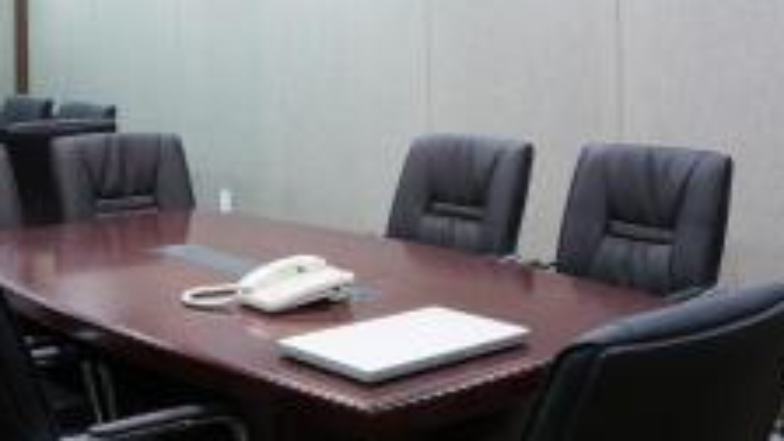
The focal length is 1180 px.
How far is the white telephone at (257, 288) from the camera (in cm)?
271.9
